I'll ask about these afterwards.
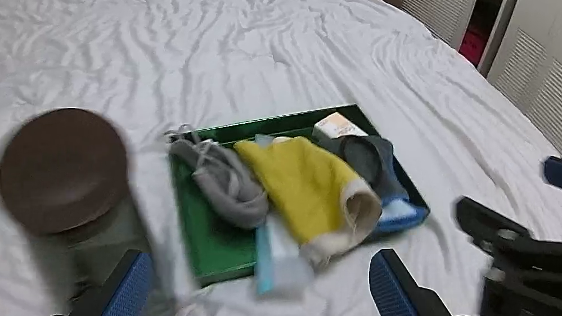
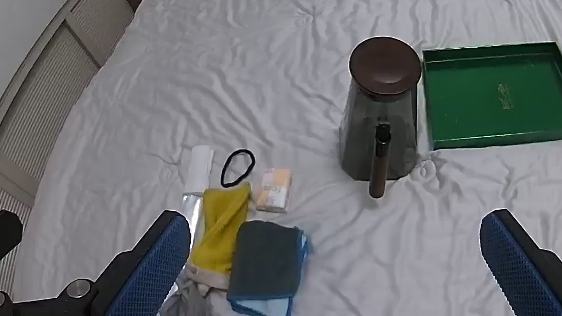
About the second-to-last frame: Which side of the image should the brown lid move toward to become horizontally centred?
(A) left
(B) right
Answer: (B) right
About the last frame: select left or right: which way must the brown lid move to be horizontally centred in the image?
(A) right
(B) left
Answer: (B) left
